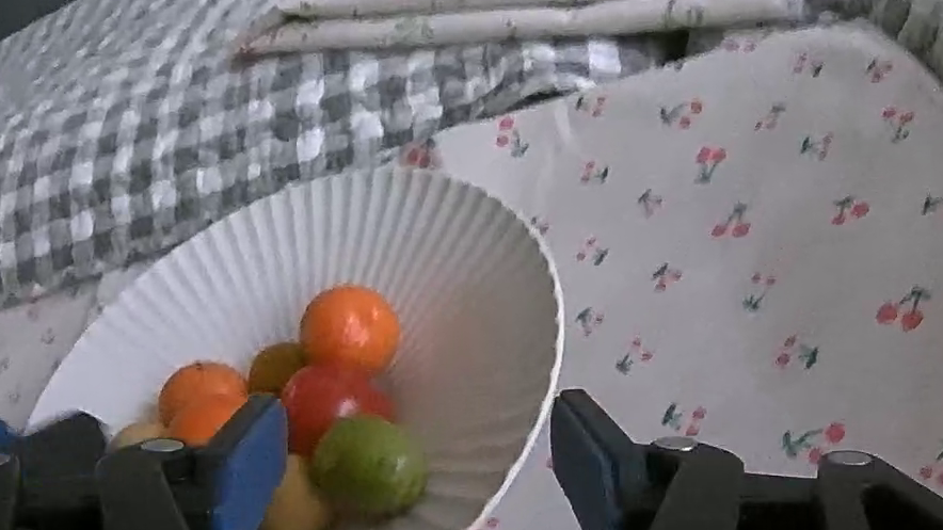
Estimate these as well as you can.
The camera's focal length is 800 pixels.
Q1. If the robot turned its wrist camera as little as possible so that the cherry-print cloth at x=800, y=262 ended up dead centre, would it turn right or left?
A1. Right

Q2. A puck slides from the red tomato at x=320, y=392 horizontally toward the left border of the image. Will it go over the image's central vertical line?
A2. No

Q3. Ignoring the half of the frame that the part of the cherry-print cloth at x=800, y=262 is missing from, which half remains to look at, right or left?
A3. Right

